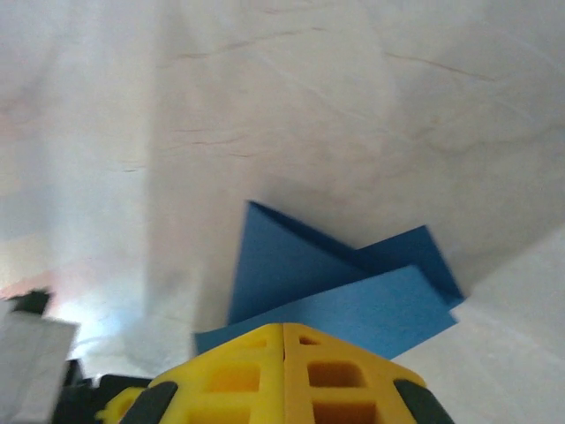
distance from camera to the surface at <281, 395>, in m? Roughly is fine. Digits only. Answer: 0.06
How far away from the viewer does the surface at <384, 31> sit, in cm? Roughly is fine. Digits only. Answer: 9
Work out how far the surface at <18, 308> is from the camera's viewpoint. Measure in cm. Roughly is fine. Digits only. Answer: 12
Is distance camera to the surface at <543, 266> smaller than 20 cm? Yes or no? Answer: Yes.
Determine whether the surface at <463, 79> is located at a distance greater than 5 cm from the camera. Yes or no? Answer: Yes.
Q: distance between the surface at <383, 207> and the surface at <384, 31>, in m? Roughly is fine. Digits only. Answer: 0.05
